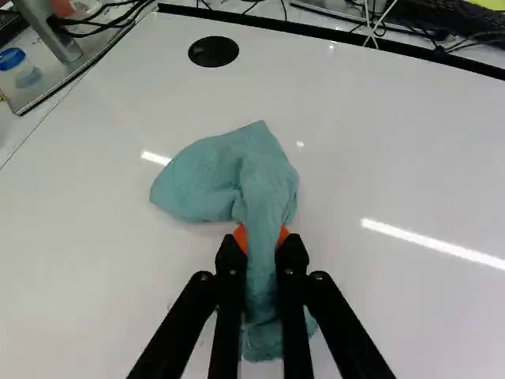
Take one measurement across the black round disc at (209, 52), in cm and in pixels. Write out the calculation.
Actual size: about 9.0 cm
Opposite edges: (188, 52), (238, 52)
Apparent size = 238 - 188 = 50 px
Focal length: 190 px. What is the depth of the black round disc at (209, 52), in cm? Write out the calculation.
Depth = focal length * actual size / apparent size = 190 * 9.0 / 50 = 34.2 cm
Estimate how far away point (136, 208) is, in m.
0.218
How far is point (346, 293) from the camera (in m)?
0.185
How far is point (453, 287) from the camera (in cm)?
18.6
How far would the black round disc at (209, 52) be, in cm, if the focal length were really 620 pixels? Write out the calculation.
Depth = focal length * actual size / apparent size = 620 * 9.0 / 50 = 111.6 cm
